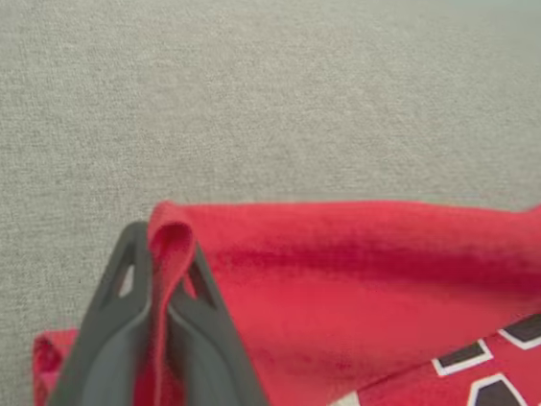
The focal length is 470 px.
Q: is the surface at (216,71) further away than 10 centimeters from cam
a. No
b. Yes
A: b
Q: What's the camera depth reading for the surface at (18,317)?
a. 13.6 centimeters
b. 7.8 centimeters
A: a
Q: distance camera the surface at (131,11)
a. 14.9 centimeters
b. 28.8 centimeters
c. 7.7 centimeters
d. 55.6 centimeters
A: b
